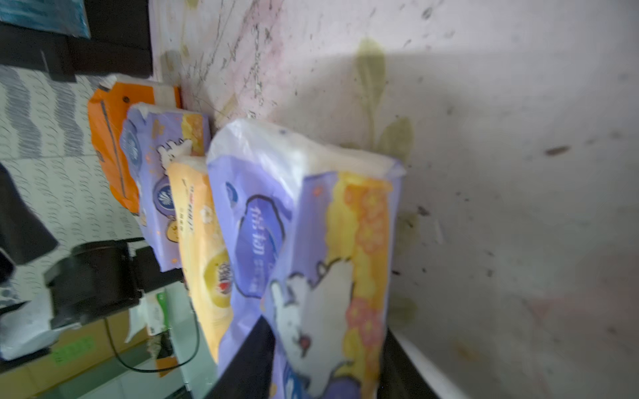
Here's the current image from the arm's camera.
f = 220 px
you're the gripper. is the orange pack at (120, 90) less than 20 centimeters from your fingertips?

nope

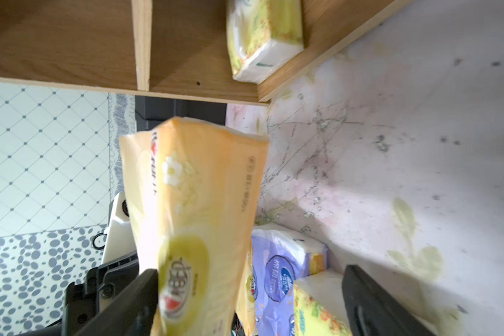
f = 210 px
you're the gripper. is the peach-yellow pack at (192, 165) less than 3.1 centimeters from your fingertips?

nope

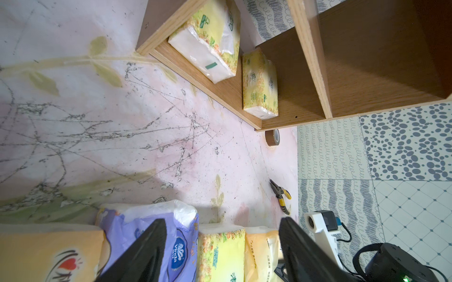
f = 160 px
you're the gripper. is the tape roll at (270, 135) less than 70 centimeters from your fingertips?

yep

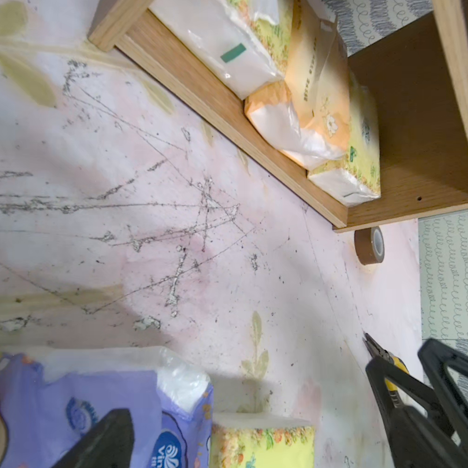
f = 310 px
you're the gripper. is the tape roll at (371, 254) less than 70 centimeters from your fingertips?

yep

